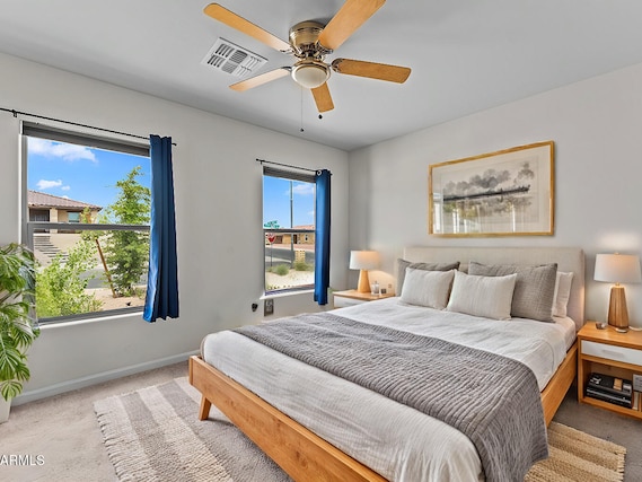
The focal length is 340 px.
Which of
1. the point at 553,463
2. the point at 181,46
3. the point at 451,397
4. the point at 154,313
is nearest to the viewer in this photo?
the point at 451,397

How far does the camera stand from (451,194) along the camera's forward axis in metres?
3.71

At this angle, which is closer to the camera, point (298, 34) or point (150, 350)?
point (298, 34)

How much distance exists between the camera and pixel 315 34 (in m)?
2.10

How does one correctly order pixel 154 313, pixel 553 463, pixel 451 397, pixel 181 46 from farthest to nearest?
1. pixel 154 313
2. pixel 181 46
3. pixel 553 463
4. pixel 451 397

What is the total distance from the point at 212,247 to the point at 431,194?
2476mm

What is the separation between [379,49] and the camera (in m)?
2.39

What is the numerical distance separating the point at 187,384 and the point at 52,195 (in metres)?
1.89

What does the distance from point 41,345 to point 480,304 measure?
3.43m

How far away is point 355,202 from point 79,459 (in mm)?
3891

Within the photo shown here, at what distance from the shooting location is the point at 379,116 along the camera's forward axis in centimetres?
364

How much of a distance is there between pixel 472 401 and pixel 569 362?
1.54 m

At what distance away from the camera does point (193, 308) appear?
3.45m

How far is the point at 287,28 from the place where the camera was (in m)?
2.18

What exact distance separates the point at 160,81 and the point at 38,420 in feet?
8.73

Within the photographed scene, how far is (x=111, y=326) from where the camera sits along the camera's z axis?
9.82 ft

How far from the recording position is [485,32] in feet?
7.16

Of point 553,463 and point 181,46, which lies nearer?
point 553,463

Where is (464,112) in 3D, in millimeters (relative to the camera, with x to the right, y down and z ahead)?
(1464, -1314, 3483)

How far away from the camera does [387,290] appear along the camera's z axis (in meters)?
4.33

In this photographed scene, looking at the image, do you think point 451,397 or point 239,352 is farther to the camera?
point 239,352

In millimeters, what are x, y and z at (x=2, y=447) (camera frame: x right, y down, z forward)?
(-1863, 1209, 2030)

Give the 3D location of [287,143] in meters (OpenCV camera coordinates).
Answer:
(-0.42, -1.20, 4.24)
